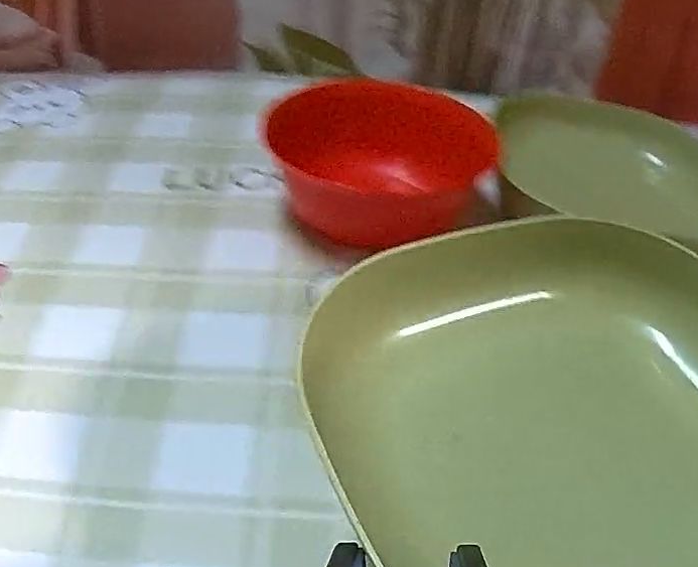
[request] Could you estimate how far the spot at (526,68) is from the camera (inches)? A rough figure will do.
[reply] 20 in.
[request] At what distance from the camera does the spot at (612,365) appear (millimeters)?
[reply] 219 mm, roughly.
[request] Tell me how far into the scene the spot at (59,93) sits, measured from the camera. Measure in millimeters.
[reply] Maybe 457 mm.
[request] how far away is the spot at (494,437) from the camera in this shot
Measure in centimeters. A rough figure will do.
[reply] 20 cm.
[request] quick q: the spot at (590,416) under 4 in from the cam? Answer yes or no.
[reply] no
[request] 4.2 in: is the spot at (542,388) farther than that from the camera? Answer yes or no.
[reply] yes
